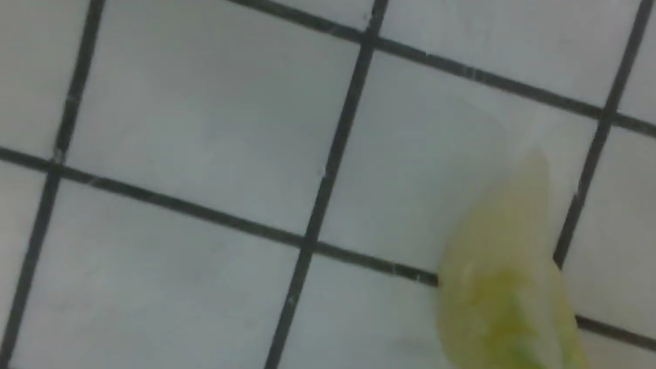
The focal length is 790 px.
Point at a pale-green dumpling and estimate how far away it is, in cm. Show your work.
Pixel: (517, 339)
Edges: (444, 349), (571, 307)
Size in the image = √((571 - 444)² + (349 - 307)²) = 134 px
Real size ≈ 2.7 cm
Depth = focal length · real size / size in the image = 790 · 2.7 / 134 = 15.9 cm
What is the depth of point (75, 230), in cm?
14.3
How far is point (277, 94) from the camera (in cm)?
14.4
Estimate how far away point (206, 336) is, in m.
0.148
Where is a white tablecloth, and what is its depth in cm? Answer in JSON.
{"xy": [177, 101], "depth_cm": 14.2}
